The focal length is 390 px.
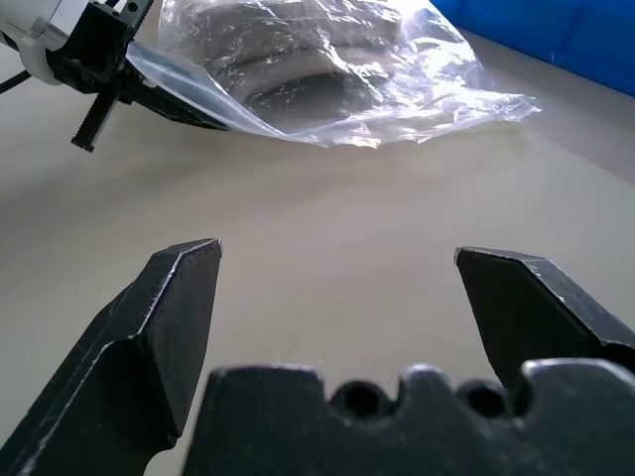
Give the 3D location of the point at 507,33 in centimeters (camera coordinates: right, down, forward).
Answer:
(18.7, -19.5, 37.1)

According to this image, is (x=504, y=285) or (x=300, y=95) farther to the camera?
(x=300, y=95)

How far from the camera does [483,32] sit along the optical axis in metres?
0.390

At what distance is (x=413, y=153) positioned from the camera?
0.840ft

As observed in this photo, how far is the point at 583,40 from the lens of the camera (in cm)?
32.3

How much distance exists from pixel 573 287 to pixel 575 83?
34.3cm

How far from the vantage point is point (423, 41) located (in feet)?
1.052

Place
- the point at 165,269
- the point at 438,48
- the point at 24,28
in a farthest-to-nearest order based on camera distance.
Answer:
the point at 438,48 > the point at 24,28 > the point at 165,269

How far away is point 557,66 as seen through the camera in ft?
1.141

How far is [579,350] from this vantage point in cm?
6.1

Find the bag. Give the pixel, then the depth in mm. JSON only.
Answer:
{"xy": [397, 69], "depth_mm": 301}

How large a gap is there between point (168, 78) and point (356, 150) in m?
0.125

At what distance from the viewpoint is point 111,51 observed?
0.738 ft

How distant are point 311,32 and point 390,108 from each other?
8.1 cm

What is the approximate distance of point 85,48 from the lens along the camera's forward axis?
22.0cm

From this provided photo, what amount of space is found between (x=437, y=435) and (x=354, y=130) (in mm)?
242

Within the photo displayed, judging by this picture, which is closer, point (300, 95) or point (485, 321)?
point (485, 321)

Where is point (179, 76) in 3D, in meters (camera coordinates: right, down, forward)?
(-0.082, -0.098, 0.239)
